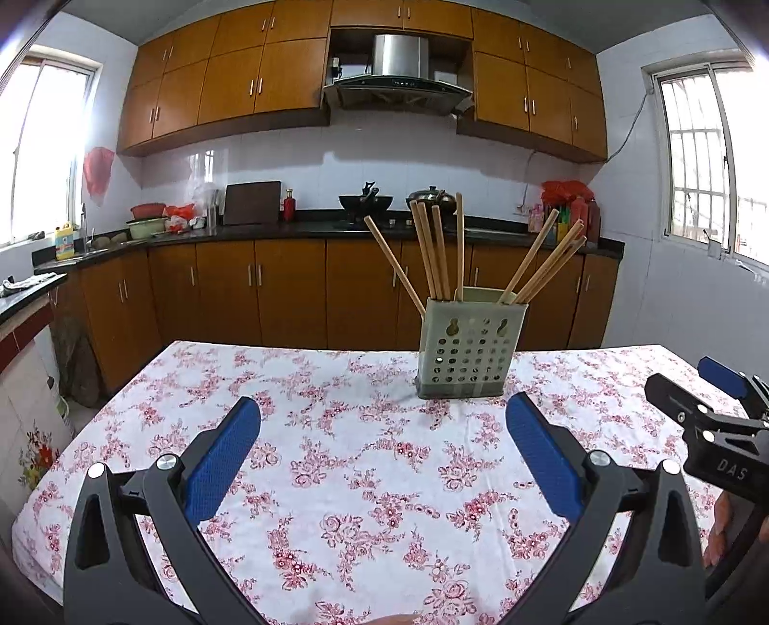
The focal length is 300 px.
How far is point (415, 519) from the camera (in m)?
0.21
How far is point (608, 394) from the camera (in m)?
0.38
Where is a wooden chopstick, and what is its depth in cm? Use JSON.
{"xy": [375, 231], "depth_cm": 30.1}
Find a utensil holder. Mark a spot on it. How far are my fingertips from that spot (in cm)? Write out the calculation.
Where the fingertips would meet: at (383, 390), depth ≈ 13.1 cm
Utensil holder: at (468, 341), depth ≈ 36.4 cm
Ahead = object depth - fingertip depth = 36.4 - 13.1 = 23.3 cm
Right of the fingertips ≈ 10.8 cm
Down from the fingertips ≈ 0.2 cm
Straight-line distance = sqrt(ahead^2 + right^2 + down^2) = sqrt(23.3^2 + 10.8^2 + 0.2^2) = 25.7 cm
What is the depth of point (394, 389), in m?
0.41
